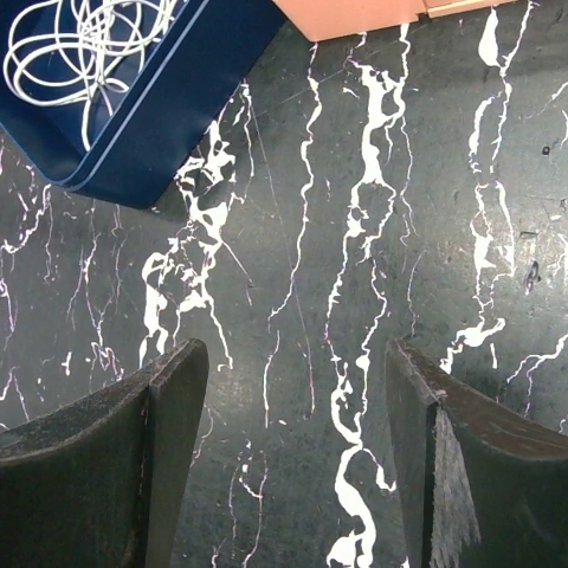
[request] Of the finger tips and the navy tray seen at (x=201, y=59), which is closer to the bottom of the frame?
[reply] the finger tips
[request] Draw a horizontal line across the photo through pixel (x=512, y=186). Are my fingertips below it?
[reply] yes
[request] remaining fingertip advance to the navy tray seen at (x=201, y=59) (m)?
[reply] 0.185 m
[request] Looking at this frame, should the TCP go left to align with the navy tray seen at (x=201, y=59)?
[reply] yes
